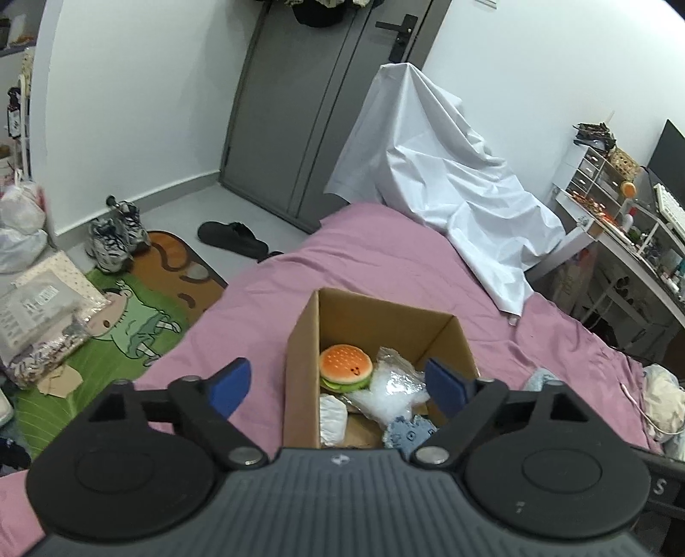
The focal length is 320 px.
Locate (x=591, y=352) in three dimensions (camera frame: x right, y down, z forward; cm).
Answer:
(56.3, 14.7, 53.8)

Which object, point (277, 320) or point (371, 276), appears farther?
point (371, 276)

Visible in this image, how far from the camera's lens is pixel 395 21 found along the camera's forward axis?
857 millimetres

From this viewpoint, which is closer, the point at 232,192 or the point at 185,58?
the point at 185,58

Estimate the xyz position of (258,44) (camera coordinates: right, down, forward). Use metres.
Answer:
(-0.364, -1.089, 1.097)

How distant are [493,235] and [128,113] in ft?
4.095

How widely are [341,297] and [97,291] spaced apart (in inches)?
34.20

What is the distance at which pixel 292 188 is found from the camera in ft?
4.513

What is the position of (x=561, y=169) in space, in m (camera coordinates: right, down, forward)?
(0.764, -0.402, 0.846)

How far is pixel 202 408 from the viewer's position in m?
0.076

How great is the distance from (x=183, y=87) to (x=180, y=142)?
250mm

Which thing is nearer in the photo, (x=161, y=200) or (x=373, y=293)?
(x=373, y=293)

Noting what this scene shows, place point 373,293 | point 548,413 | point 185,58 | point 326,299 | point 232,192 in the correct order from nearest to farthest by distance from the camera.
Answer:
point 548,413
point 326,299
point 373,293
point 185,58
point 232,192

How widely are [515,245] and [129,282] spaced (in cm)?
114.2

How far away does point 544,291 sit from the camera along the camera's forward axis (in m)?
0.959

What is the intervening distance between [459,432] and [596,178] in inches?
42.64

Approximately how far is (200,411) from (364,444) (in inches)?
9.73

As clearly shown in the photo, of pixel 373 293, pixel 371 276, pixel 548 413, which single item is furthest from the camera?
pixel 371 276

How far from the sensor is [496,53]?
77.8 centimetres

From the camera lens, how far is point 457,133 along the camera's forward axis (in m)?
0.767

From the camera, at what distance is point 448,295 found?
519 millimetres

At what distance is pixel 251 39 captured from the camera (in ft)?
3.540

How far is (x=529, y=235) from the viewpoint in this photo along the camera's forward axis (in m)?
0.723
